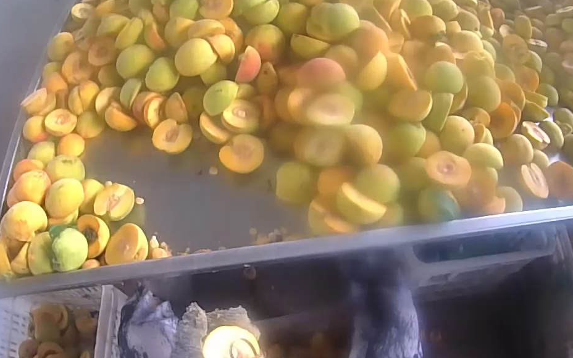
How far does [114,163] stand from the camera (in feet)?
2.004

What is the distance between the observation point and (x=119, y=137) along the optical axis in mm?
633

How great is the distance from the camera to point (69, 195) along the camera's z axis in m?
0.490

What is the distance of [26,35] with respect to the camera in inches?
70.64

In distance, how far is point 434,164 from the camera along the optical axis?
487 mm

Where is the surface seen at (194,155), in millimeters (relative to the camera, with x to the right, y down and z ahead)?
(-144, -40, 593)

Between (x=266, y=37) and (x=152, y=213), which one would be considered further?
(x=266, y=37)

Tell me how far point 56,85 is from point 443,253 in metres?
0.800

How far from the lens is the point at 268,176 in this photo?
0.577 metres

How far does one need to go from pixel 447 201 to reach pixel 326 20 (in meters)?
0.338

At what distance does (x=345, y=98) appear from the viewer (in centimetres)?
52.7

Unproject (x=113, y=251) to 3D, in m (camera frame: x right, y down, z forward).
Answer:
(-0.230, 0.090, 0.464)

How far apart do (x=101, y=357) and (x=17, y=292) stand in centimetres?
19.9

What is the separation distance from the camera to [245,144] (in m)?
0.566

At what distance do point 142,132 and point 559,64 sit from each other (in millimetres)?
918

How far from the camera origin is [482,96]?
57.6 centimetres

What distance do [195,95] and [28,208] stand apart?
0.311m

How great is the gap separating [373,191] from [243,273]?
50.0cm

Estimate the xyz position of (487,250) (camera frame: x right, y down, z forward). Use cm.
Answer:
(40.7, 12.5, 68.2)
